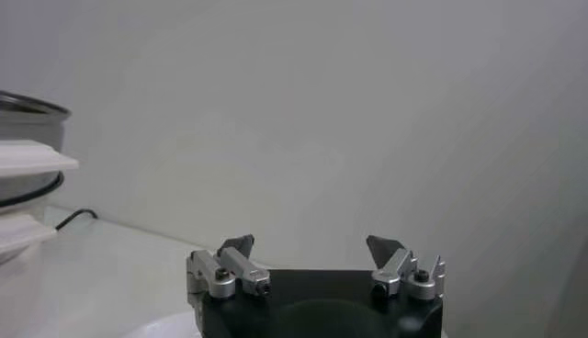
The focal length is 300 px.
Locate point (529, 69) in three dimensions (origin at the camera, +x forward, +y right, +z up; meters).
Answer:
(0.478, 0.372, 0.162)

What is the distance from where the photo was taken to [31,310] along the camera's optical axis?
0.336m

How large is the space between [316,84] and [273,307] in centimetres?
44.1

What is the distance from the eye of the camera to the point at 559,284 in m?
0.514

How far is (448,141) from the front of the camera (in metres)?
0.505

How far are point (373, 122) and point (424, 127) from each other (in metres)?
0.084

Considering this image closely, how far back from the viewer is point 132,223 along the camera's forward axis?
589 mm

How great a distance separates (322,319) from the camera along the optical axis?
0.126 m

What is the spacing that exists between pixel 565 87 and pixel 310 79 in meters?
0.408

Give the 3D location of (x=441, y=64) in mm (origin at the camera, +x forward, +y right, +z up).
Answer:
(492, 237, 174)

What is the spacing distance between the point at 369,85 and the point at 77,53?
55.5cm

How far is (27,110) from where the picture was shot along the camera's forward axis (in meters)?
0.337

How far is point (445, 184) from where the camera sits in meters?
0.515

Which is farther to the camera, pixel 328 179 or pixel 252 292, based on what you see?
pixel 328 179

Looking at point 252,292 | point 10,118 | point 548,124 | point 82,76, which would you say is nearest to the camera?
point 252,292

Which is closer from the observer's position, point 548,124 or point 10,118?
point 10,118

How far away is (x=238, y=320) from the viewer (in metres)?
0.125

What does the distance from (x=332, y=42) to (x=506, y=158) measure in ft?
1.152

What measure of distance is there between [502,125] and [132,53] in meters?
0.668

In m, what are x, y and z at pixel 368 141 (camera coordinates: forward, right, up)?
(0.521, 0.124, 0.049)

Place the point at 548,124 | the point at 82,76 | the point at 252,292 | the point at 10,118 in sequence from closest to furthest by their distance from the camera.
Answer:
the point at 252,292 → the point at 10,118 → the point at 548,124 → the point at 82,76

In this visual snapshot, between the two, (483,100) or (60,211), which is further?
(60,211)

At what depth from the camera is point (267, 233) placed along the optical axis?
22.17 inches
